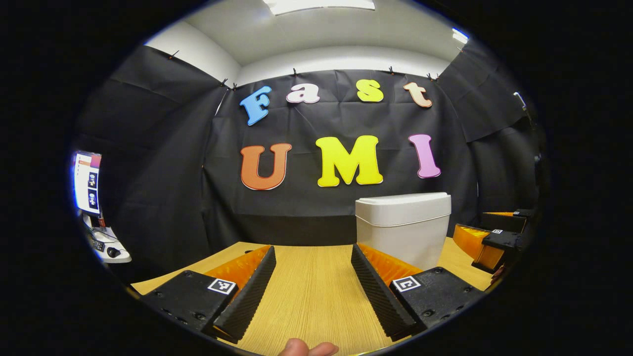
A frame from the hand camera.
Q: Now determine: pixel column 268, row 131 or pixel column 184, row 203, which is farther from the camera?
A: pixel column 268, row 131
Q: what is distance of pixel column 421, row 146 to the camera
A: 30.0 in
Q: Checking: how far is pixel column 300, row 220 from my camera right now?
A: 31.2 in
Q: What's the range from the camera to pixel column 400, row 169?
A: 31.6 in
